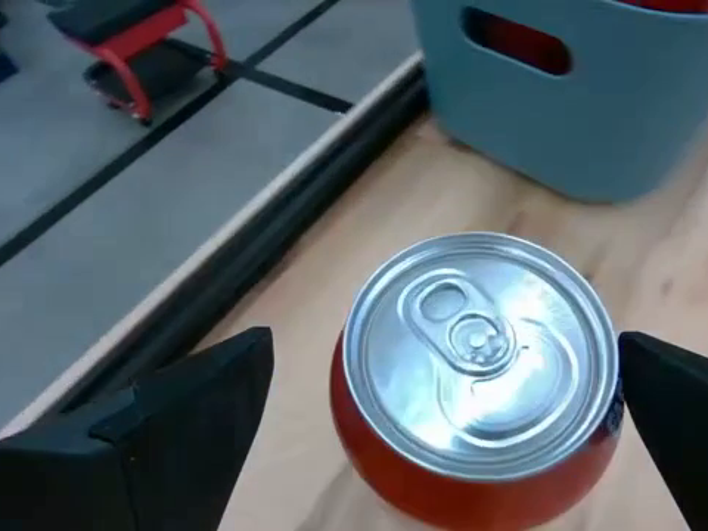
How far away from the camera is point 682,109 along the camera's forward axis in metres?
0.20

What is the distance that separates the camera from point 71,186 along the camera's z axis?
1624 mm

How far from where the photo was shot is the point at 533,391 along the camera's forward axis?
0.09 meters

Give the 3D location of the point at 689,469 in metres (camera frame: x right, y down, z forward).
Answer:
(0.060, 0.036, 0.078)

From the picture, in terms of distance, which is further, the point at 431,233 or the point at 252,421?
the point at 431,233

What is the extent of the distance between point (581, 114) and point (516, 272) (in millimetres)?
159

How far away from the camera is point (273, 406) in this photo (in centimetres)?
21.3

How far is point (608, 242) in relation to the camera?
0.23 meters

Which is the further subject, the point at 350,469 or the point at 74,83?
the point at 74,83

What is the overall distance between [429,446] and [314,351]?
5.48 inches

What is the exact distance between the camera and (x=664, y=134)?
0.21 meters

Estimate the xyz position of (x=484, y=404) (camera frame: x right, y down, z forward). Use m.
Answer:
(0.026, 0.027, 0.091)

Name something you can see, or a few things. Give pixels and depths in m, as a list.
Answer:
- red soda can (477, 354): 0.095 m

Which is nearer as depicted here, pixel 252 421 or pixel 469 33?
pixel 252 421

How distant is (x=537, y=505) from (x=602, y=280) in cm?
16.3

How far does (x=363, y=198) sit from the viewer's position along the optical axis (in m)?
0.28

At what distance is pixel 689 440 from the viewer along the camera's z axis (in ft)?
0.26

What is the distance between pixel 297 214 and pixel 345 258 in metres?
0.04
